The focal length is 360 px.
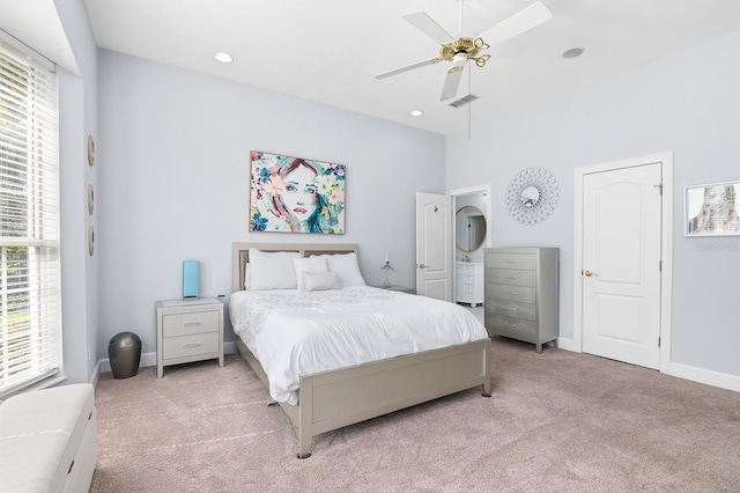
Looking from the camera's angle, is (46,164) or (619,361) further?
(619,361)

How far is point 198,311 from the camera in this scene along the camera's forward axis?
3307 millimetres

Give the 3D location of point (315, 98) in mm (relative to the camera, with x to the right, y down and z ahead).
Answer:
(-665, -1785, 4355)

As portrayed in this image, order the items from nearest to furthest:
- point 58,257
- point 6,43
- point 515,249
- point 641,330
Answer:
point 6,43
point 58,257
point 641,330
point 515,249

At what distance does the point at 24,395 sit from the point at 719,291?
471 cm

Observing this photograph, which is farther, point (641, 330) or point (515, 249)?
point (515, 249)

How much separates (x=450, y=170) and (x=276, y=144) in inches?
108

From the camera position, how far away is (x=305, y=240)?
14.4 ft

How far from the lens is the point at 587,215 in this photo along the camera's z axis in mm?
3953

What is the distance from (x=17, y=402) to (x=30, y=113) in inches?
67.3

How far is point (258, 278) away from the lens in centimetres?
376

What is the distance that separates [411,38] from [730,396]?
3.85 m

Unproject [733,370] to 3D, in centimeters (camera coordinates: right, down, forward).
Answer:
(298, 102, 295)

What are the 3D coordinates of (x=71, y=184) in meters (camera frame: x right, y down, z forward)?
(-2.04, -0.42, 2.45)

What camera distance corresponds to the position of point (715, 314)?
10.0 feet

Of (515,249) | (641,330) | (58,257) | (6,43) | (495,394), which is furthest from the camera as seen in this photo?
(515,249)

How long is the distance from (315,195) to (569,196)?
2966mm

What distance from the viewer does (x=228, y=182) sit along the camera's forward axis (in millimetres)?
3875

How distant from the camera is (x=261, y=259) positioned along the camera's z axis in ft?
12.6

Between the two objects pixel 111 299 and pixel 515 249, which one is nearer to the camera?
pixel 111 299

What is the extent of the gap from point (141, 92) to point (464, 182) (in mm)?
4126

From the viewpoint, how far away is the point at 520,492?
1.70 meters

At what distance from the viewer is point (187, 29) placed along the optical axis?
298 centimetres
